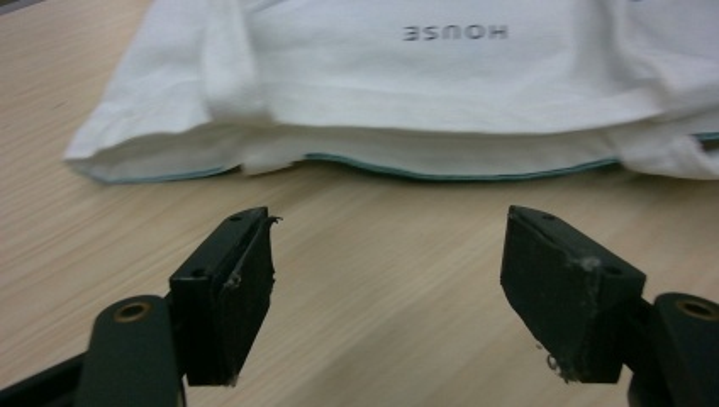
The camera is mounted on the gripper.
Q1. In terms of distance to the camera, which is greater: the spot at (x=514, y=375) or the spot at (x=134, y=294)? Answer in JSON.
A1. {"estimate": "spot at (x=134, y=294)"}

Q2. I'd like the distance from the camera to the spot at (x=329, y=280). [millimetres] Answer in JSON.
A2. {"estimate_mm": 164}

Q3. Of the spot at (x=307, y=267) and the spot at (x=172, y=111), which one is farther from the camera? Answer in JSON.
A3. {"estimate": "spot at (x=172, y=111)"}

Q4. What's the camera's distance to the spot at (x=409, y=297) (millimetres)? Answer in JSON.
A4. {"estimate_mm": 155}

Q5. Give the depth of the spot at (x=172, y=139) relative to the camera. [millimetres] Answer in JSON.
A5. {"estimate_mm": 195}

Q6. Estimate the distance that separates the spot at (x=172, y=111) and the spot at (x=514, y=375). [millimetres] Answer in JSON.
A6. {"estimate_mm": 205}

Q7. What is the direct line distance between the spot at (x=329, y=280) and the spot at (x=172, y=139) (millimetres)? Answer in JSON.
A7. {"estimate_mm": 114}

